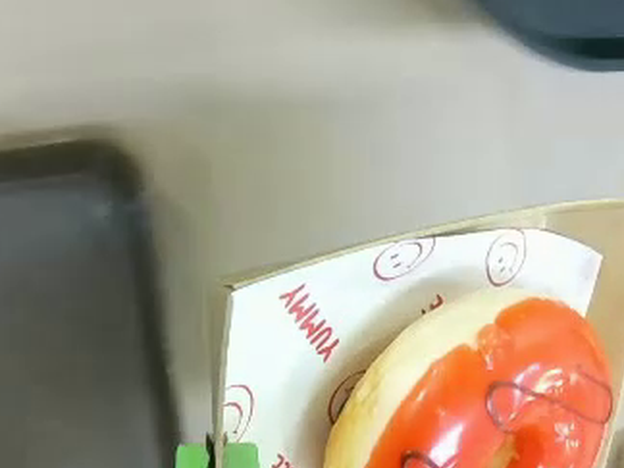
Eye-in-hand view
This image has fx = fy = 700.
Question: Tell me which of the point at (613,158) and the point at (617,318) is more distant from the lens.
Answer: the point at (613,158)

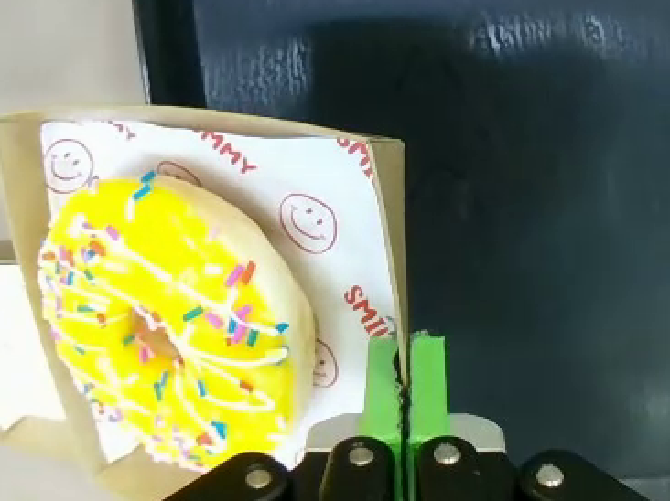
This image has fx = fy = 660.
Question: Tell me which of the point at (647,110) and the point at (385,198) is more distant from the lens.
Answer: the point at (647,110)

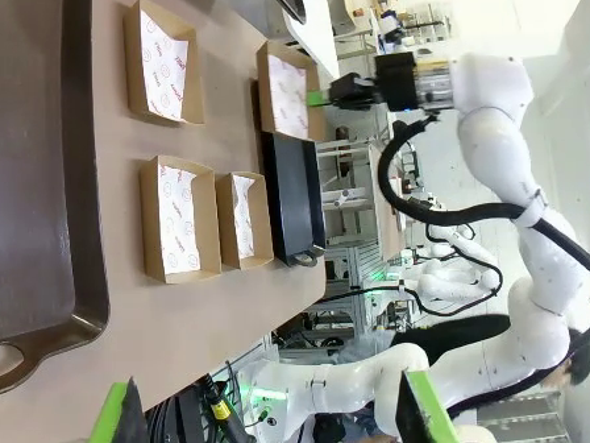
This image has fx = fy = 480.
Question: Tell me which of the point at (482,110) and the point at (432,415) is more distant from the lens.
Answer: the point at (482,110)

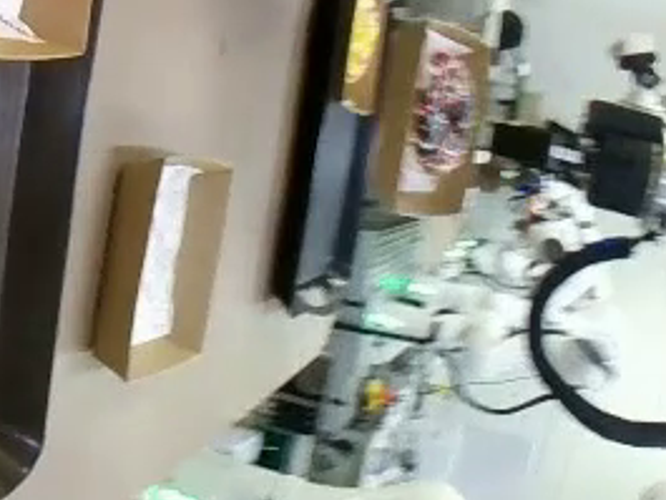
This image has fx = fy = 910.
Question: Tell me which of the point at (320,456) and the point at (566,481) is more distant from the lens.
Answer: the point at (566,481)

